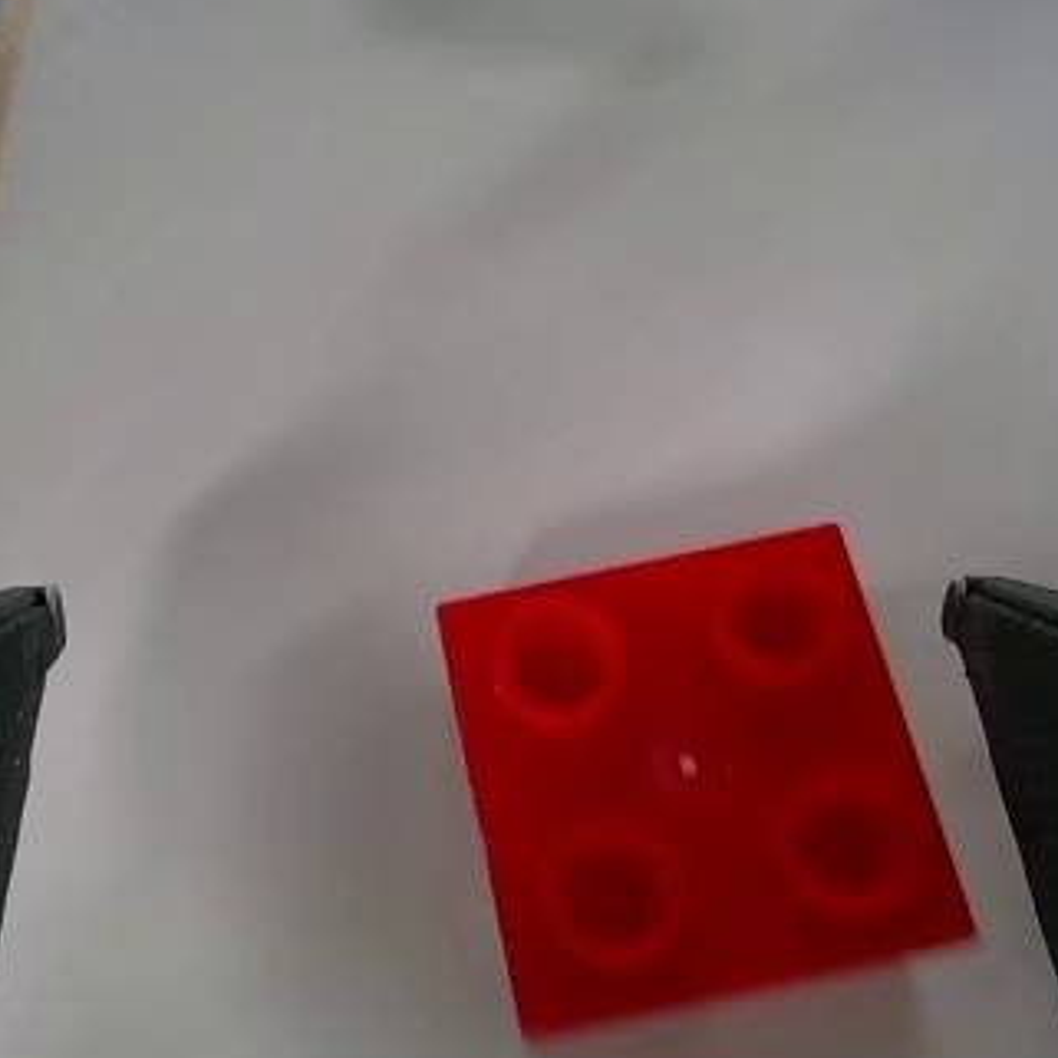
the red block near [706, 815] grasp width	3.1 centimetres
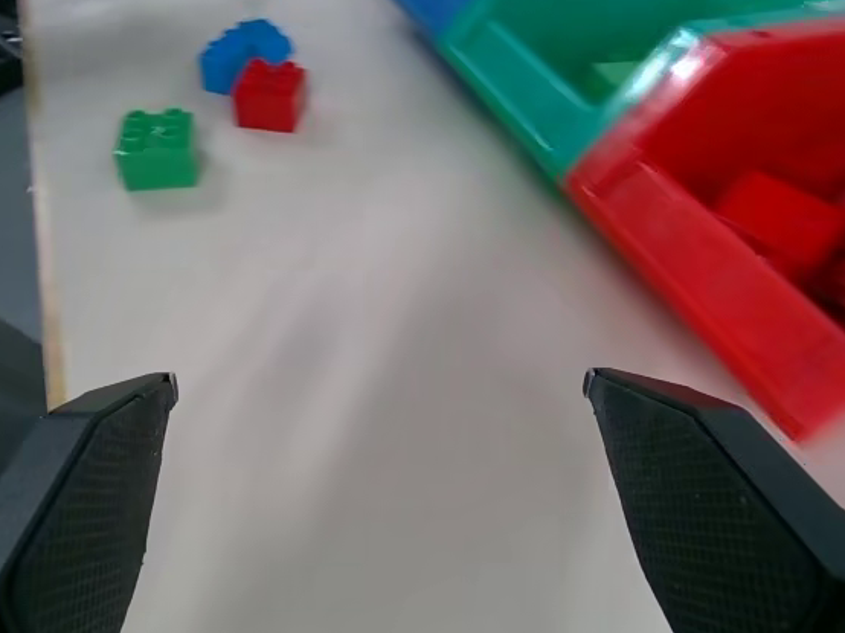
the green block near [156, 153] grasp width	3.3 centimetres
